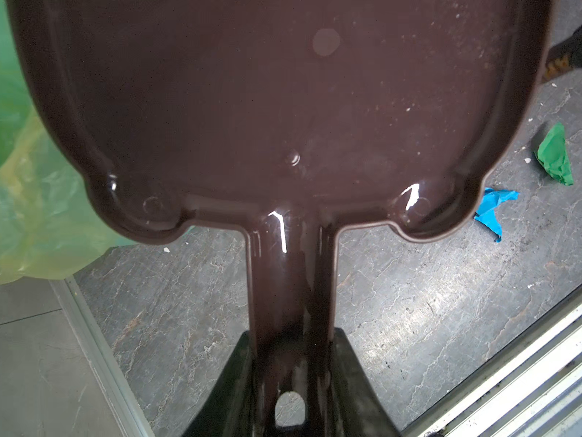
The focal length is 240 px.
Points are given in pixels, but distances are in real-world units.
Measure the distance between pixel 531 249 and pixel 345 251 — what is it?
0.803 ft

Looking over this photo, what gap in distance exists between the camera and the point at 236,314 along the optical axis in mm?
363

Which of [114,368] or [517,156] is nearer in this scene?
[517,156]

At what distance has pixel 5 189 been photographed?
0.373 ft

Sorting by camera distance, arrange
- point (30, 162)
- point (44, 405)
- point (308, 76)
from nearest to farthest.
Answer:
point (308, 76) → point (30, 162) → point (44, 405)

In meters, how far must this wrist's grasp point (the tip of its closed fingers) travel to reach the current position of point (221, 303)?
0.30

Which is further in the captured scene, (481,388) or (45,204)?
(481,388)

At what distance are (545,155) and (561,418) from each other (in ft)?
1.00

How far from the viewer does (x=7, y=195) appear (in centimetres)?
11.5

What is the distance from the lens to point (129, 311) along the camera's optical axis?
38.3 cm

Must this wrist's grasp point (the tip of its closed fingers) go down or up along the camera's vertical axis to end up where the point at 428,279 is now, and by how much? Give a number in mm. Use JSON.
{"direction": "down", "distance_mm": 30}

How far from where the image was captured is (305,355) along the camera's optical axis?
0.08 metres

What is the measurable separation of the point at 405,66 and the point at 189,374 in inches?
16.81

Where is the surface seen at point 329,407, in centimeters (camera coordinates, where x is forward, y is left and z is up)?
(6.3, -1.0, -4.4)

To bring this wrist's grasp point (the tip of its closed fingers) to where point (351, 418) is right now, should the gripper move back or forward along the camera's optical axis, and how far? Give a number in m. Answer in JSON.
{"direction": "back", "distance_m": 0.044}

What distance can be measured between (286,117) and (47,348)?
539 millimetres

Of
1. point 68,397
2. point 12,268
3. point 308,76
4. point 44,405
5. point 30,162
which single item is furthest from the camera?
point 68,397

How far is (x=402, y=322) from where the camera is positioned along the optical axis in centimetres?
33.6

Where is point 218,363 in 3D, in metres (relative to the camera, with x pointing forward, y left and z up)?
(0.361, 0.105, -0.194)

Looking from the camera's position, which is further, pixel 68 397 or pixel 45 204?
pixel 68 397

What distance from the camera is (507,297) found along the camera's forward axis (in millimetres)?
323

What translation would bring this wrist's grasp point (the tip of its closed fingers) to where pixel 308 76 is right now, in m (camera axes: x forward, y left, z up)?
(-0.018, -0.006, 0.090)

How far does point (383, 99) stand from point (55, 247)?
194mm

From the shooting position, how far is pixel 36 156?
11.6 cm

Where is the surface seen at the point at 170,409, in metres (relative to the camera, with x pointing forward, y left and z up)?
(0.364, 0.173, -0.255)

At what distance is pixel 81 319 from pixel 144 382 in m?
0.15

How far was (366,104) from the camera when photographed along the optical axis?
0.08m
